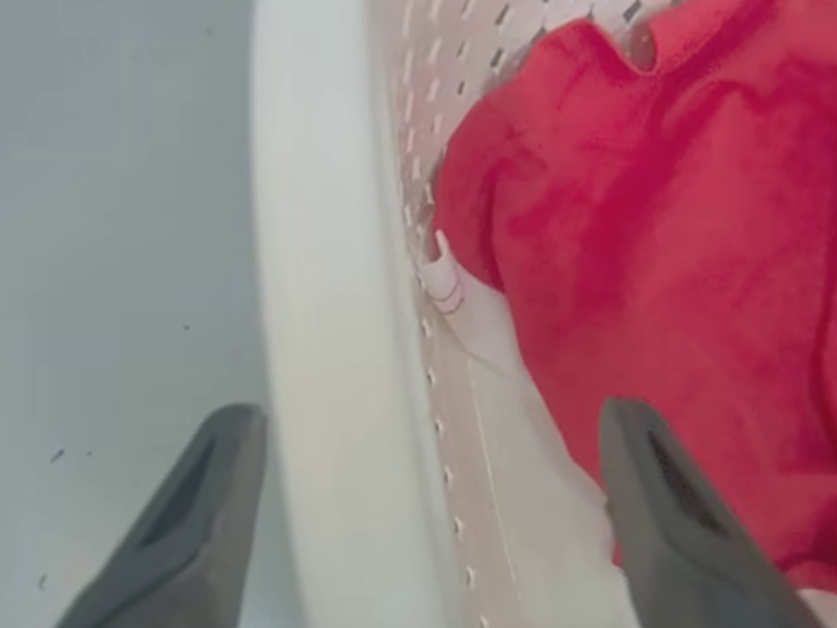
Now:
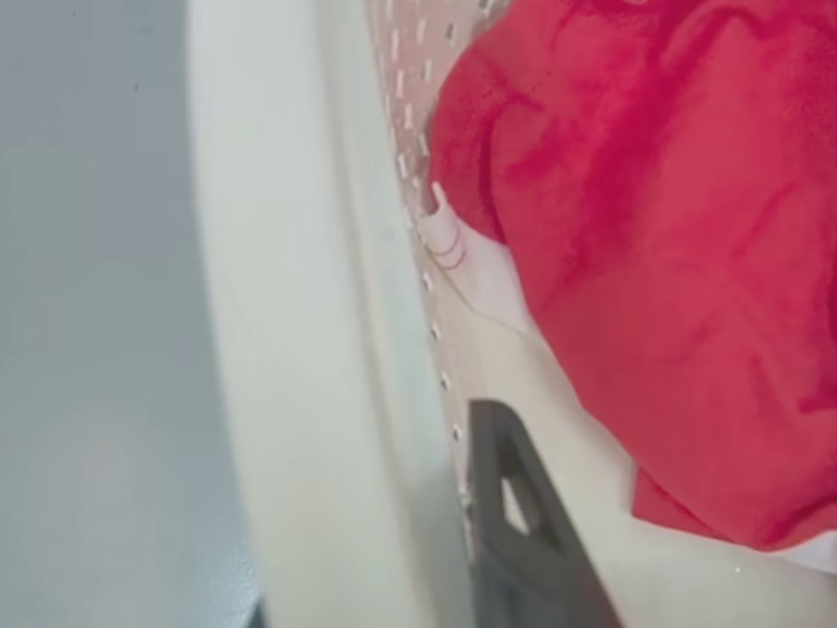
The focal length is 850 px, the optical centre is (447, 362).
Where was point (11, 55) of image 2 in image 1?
out of view
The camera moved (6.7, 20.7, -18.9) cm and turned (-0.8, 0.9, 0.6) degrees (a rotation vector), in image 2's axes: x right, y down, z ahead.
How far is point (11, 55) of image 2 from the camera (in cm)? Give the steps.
In image 1: out of view, so can't triangulate
Depth ≈ 28.7 cm
